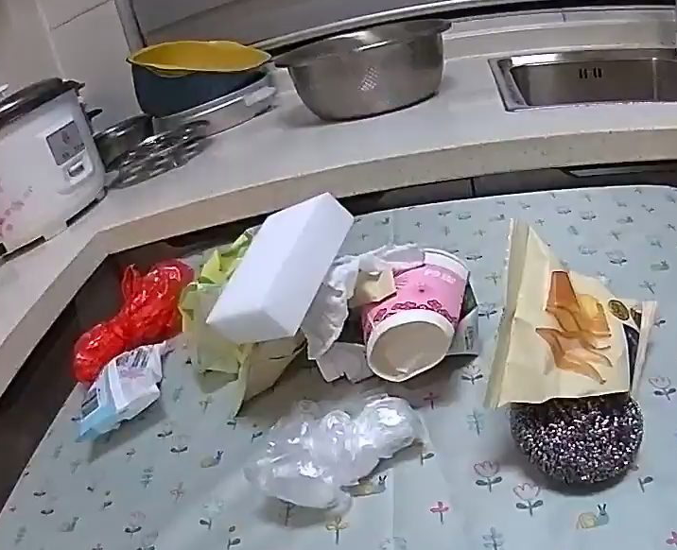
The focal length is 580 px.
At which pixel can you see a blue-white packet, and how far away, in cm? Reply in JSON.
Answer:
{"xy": [117, 393], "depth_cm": 46.5}

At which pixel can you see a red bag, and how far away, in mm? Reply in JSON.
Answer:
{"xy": [131, 317], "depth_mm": 574}

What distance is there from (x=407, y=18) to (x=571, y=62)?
0.351m

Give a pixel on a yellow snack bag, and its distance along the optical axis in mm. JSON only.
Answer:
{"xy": [566, 327], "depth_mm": 307}

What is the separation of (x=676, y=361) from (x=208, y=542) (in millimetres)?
345

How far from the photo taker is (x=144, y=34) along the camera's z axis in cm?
123.6

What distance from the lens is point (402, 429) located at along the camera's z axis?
348 mm

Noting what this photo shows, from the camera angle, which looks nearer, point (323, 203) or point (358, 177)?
point (323, 203)

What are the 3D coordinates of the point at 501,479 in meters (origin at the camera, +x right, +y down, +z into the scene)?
(0.095, 0.120, 0.318)

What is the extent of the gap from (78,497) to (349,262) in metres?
0.293

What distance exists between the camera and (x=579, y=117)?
2.155ft

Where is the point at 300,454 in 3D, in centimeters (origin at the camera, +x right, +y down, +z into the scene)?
(-2.4, 10.5, 33.4)

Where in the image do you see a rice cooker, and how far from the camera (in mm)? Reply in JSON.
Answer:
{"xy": [26, 166], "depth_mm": 775}

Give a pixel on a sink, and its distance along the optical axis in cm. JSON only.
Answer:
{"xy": [670, 81], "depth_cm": 96.3}

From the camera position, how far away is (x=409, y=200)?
0.696m

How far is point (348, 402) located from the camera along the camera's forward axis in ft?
1.386

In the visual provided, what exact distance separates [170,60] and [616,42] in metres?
0.899

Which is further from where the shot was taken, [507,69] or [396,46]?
[507,69]

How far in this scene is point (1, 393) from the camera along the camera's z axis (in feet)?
1.802

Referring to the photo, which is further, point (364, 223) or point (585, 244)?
point (364, 223)

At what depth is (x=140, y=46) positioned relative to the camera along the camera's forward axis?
124.4cm

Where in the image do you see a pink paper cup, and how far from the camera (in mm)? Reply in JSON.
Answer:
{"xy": [415, 327], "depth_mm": 359}

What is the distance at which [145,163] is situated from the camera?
0.946 metres
